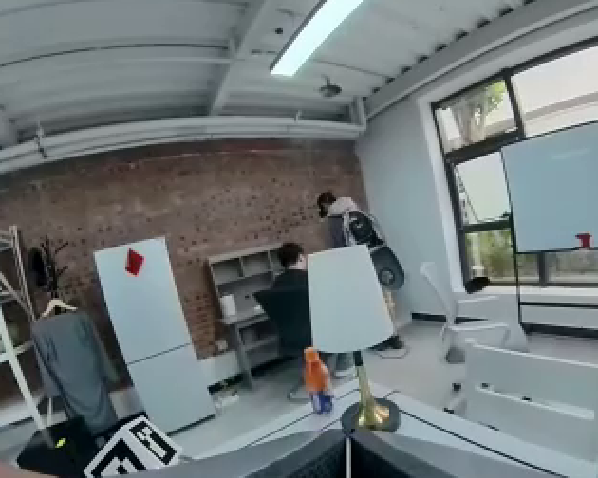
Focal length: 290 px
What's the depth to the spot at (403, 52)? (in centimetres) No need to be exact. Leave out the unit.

264

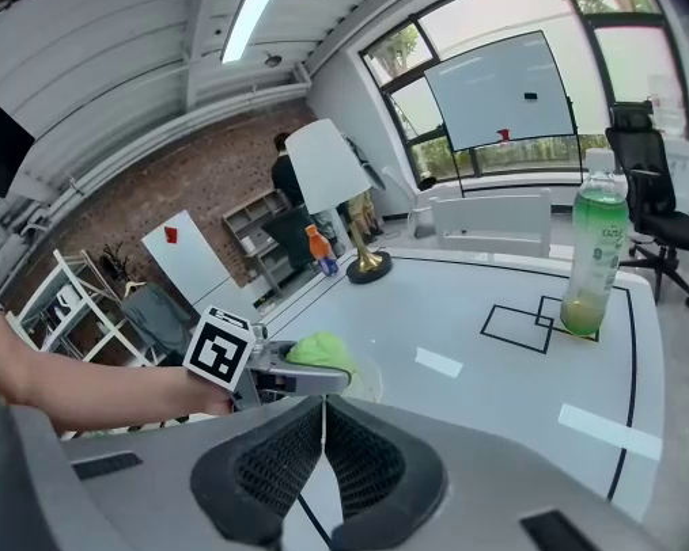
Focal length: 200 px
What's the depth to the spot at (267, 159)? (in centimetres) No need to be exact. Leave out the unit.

281

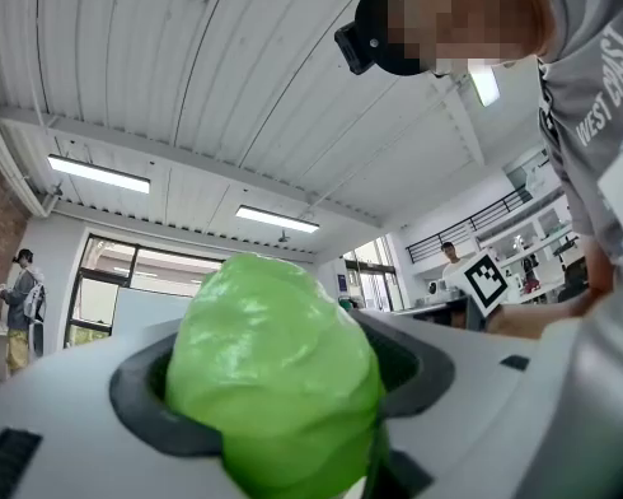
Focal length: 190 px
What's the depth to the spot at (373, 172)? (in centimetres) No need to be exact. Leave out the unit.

238

